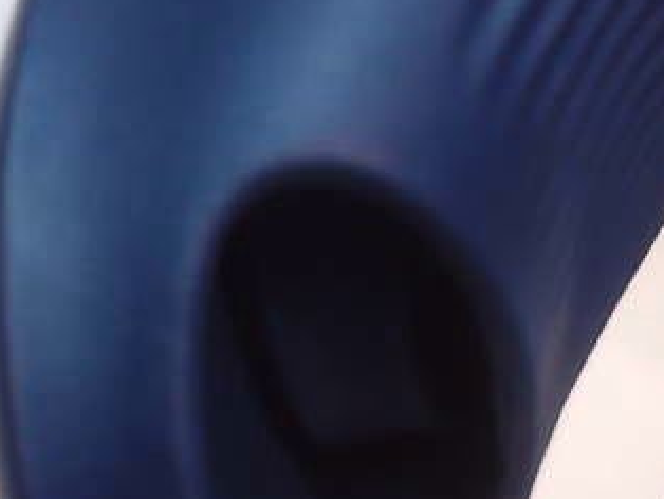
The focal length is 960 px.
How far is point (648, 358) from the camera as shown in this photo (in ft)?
0.99

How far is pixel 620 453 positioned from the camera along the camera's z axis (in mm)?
290

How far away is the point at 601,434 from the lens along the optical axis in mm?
287

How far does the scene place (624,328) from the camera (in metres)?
0.30

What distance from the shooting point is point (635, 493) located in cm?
29.1

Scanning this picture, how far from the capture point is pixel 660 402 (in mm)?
302

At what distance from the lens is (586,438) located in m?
0.28
